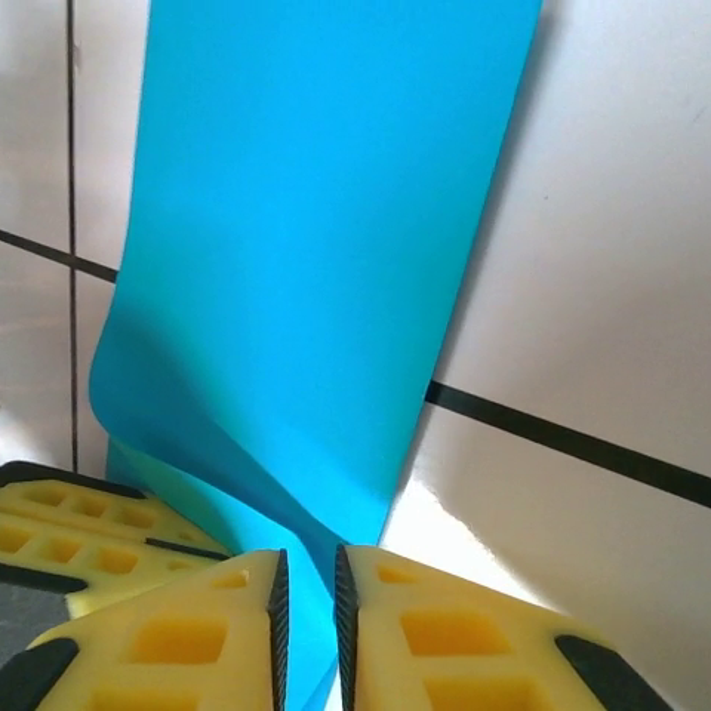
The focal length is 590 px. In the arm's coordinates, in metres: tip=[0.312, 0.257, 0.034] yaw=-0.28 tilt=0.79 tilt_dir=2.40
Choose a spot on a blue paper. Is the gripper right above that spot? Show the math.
Blue paper: pixel (319, 141)
Where the gripper would land: (394, 531)
Offset right in the image ≈ -0.013 m
Offset up in the image ≈ 0.072 m
Image right, in the arm's axes = (cos(yaw), sin(yaw)) = (cos(-0.28), sin(-0.28)) = (0.961, -0.276)
Image up, in the arm's axes = (-sin(yaw), cos(yaw)) = (0.276, 0.961)
Move = offset right × image right + offset up × image up = -0.013 × (0.961, -0.276) + 0.072 × (0.276, 0.961) = (0.007, 0.073) m
Goal = tip + move = (0.312, 0.257) + (0.007, 0.073) = (0.319, 0.330) m
Length of the move = √(0.007² + 0.073²) = 0.073 m
Lined up (within 0.02 m)? 0.073 ≥ 0.02, so no
